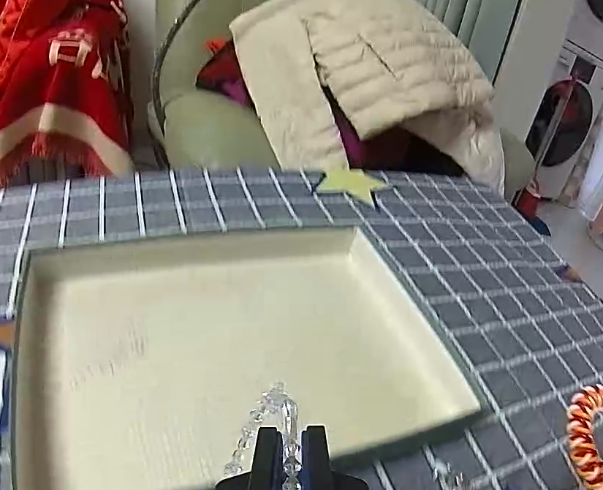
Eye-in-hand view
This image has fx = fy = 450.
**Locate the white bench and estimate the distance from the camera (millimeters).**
White bench not visible

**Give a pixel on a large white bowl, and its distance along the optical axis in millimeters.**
Not in frame

